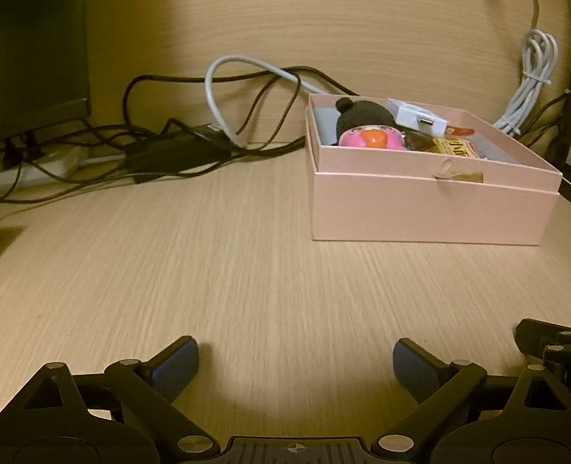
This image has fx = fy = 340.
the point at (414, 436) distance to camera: 6cm
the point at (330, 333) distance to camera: 17cm
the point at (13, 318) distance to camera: 17cm
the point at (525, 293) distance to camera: 19cm
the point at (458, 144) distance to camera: 26cm
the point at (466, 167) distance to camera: 20cm
